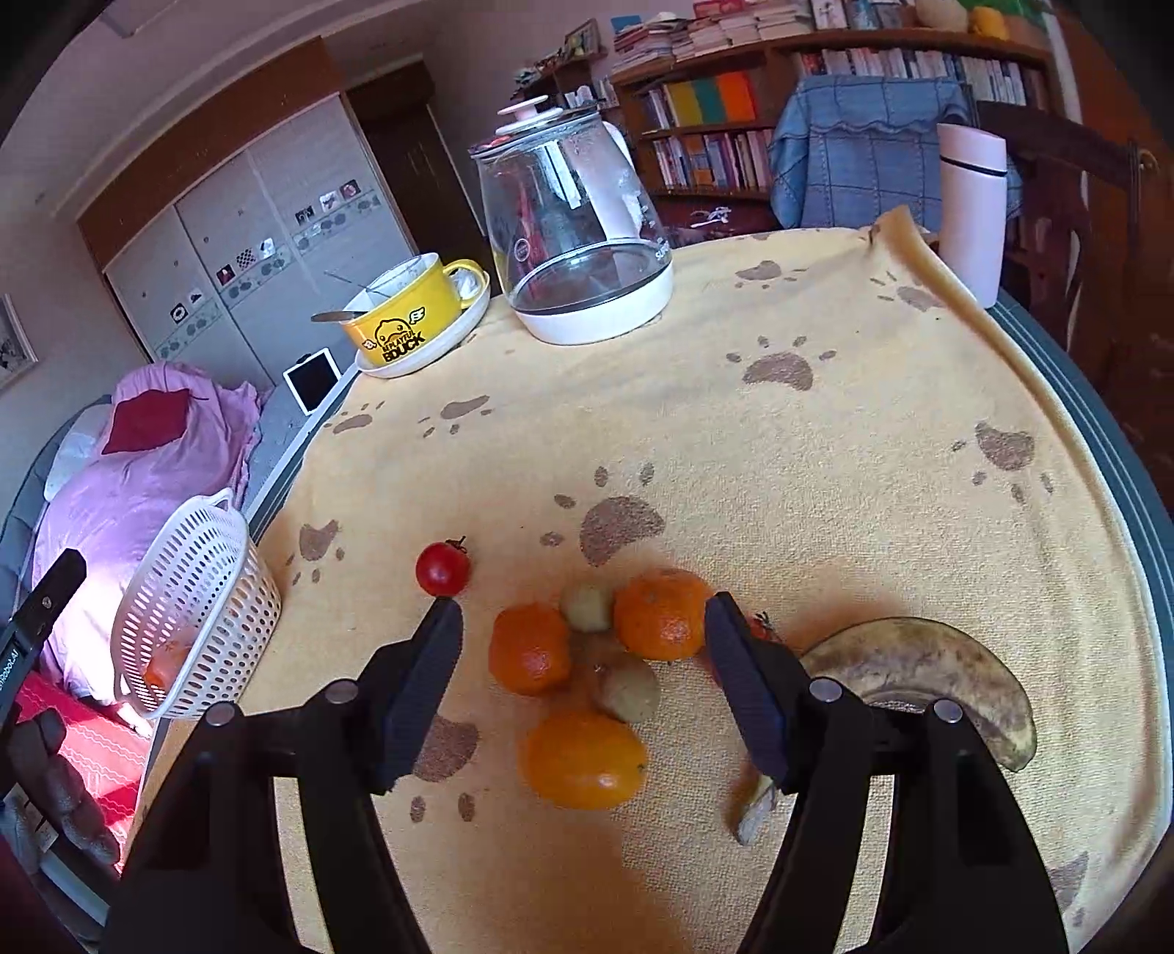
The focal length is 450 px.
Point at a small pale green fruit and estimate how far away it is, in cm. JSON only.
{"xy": [587, 606], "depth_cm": 18.1}
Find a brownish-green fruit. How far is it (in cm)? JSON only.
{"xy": [629, 688], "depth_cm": 15.0}
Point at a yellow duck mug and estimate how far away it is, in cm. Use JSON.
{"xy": [399, 320], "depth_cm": 40.7}
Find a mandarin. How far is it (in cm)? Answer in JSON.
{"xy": [530, 648], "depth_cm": 16.4}
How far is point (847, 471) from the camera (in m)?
0.203
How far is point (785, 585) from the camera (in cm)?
17.9
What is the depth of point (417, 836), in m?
0.144
